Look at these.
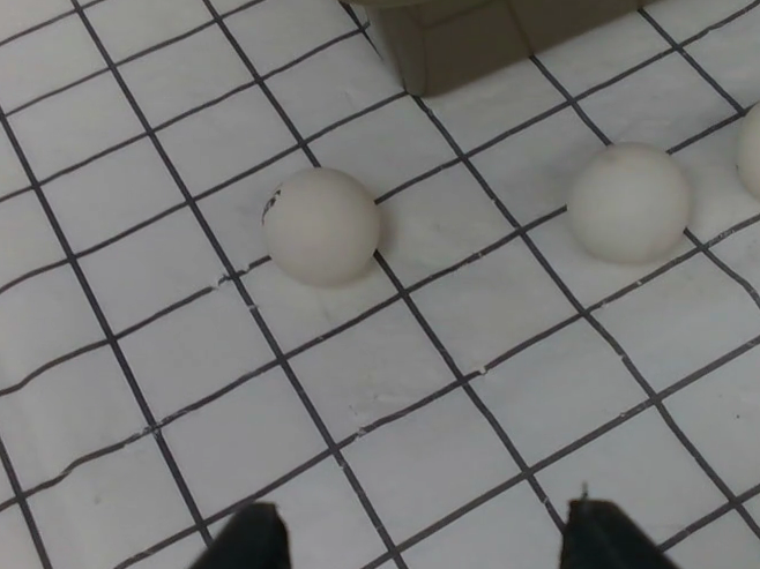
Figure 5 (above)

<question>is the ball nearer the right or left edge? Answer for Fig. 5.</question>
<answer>right</answer>
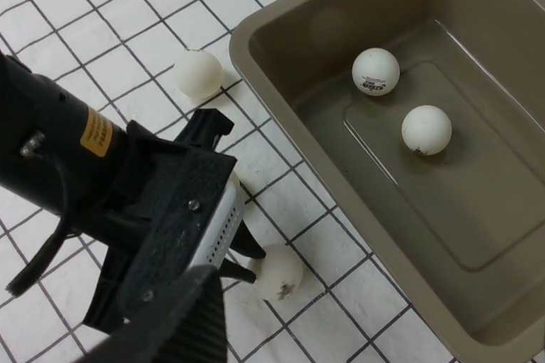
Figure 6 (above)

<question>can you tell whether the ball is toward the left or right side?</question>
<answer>right</answer>
